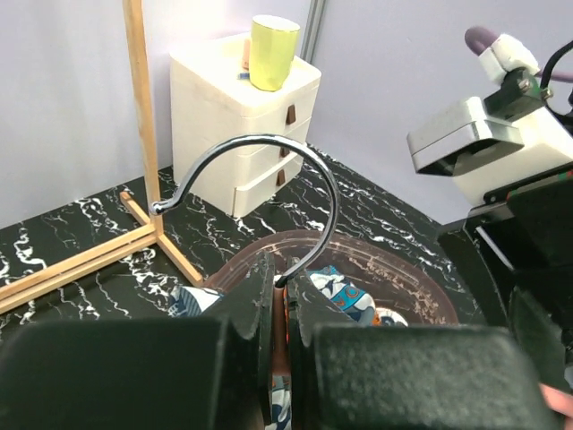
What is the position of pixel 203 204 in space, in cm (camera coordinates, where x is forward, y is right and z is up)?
(75.6, -18.2, 2.9)

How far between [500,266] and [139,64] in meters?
0.45

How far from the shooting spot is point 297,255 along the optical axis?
574mm

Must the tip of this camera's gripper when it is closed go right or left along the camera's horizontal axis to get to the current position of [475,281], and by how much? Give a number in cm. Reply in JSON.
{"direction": "right", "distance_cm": 11.1}

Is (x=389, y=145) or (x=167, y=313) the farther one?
(x=389, y=145)

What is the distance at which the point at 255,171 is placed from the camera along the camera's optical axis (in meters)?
0.70

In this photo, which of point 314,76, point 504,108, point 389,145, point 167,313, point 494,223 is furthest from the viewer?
point 389,145

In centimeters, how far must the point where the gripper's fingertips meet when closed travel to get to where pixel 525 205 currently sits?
13.0

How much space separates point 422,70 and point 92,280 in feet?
2.64

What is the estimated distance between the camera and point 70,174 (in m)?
0.65

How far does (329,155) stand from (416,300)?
564 mm

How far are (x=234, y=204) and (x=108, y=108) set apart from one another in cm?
29.1

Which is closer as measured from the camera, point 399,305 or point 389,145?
point 399,305

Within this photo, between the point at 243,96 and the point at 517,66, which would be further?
the point at 243,96

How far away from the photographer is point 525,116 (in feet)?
0.56

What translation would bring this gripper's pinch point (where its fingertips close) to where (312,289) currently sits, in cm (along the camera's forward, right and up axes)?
(-4.1, 1.0, -0.3)

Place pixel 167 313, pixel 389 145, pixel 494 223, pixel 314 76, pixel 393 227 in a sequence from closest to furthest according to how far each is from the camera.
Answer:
1. pixel 494 223
2. pixel 167 313
3. pixel 314 76
4. pixel 393 227
5. pixel 389 145

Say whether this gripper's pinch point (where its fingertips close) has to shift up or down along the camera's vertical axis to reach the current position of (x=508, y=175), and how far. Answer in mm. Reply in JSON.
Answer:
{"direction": "up", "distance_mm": 42}

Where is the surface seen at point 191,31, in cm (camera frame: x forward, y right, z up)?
(67.5, -18.8, 36.4)

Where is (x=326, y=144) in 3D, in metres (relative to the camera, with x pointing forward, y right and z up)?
(1.056, 0.117, 0.222)

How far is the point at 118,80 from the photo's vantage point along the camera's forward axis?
24.31 inches

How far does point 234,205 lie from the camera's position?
72.4 cm

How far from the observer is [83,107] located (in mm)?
599

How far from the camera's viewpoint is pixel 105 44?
0.57 meters

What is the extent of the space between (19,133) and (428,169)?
2.053 feet

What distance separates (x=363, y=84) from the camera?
0.90 meters

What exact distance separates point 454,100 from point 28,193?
0.88 m
